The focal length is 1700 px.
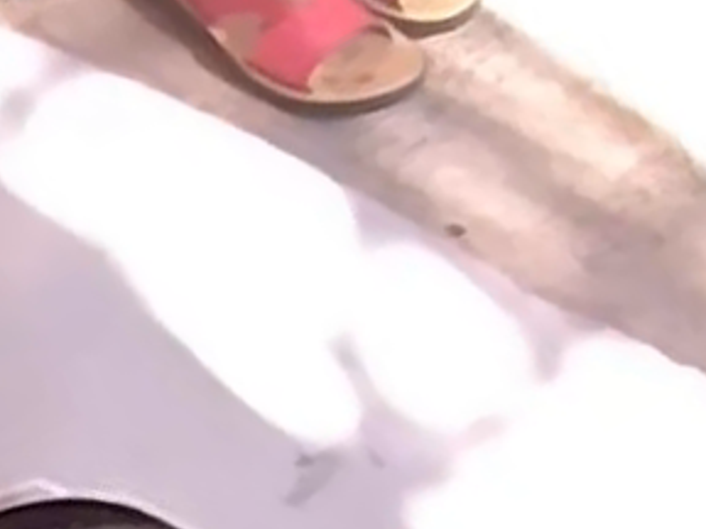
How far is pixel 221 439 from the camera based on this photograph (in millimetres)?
883

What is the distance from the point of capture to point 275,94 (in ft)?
3.30

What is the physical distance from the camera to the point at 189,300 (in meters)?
0.92

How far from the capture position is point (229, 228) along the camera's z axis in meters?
0.95

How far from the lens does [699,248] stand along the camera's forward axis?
100.2 cm

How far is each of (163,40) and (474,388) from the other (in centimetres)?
29.7

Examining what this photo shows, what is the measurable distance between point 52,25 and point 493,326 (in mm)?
327

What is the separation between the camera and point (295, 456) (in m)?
0.88

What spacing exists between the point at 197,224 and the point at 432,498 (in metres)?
0.20

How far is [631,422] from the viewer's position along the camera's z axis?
3.019 ft

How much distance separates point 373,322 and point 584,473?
0.14 m

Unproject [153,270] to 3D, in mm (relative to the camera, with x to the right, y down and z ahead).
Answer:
(-110, 3, 932)

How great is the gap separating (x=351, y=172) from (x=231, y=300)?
0.12m

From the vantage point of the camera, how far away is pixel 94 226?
0.94m

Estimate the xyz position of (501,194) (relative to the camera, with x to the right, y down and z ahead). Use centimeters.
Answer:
(8.4, -4.0, 99.7)

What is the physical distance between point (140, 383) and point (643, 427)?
0.27 meters

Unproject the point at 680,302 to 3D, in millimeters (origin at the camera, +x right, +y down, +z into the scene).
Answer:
(180, 21, 978)

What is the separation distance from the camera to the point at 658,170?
40.61 inches
